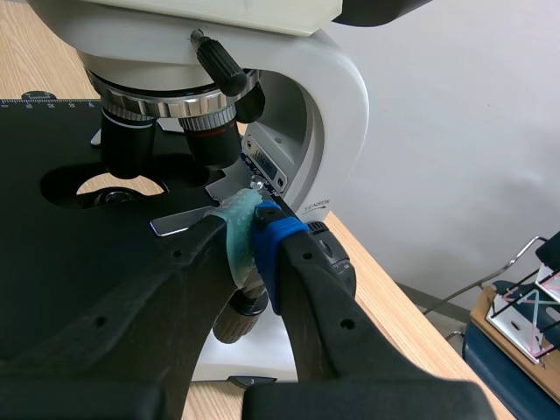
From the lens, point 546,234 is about 1.19 meters away.
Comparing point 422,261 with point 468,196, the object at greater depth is point 422,261.
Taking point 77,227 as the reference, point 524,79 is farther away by 0.82 meters.
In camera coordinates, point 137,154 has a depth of 0.15 meters.
